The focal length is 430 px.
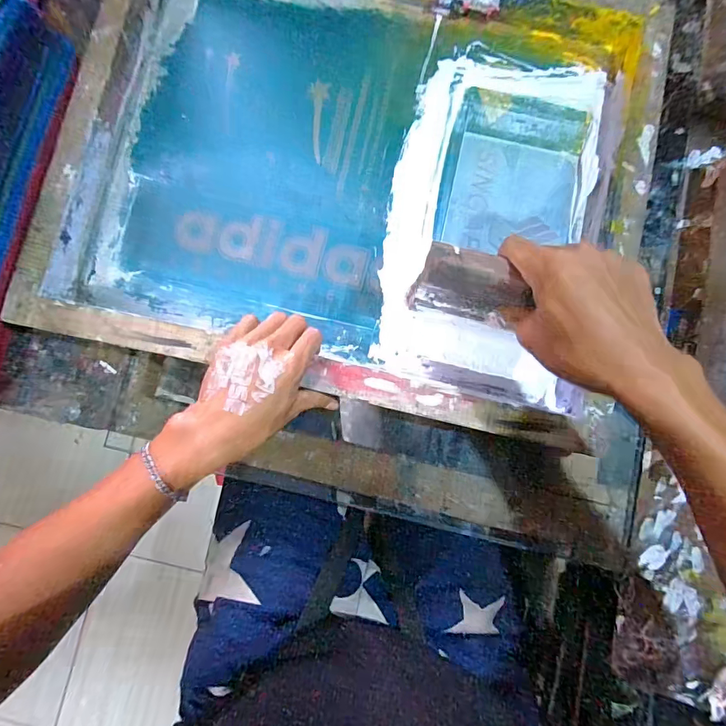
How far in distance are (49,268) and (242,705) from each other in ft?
1.408

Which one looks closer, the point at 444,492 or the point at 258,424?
the point at 258,424

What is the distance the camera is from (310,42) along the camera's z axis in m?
0.441

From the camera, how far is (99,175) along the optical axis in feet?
1.380

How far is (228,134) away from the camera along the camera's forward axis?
1.476 feet

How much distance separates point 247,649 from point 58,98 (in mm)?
547

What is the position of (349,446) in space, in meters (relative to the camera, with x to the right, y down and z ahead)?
(-0.014, 0.083, 0.441)

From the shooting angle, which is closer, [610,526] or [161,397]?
[610,526]

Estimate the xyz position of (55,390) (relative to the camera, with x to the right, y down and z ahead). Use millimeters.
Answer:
(-322, 27, 451)

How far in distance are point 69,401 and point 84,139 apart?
0.864 ft

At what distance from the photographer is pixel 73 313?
1.308 ft

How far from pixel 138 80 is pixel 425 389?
43.6 cm

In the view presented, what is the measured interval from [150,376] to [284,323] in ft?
0.613

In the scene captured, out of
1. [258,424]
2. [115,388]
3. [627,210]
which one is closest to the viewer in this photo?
[258,424]

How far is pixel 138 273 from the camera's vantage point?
438mm

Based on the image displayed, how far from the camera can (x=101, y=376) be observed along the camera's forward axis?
17.43 inches

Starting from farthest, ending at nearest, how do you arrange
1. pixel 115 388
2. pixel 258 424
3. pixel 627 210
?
pixel 115 388 > pixel 627 210 > pixel 258 424

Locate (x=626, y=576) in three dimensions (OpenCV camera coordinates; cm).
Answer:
(24.6, 19.8, 41.2)

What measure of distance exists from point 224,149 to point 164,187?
76 millimetres

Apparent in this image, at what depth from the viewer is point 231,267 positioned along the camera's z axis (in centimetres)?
44.7

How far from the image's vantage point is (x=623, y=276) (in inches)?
10.07

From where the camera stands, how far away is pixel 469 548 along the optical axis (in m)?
0.455
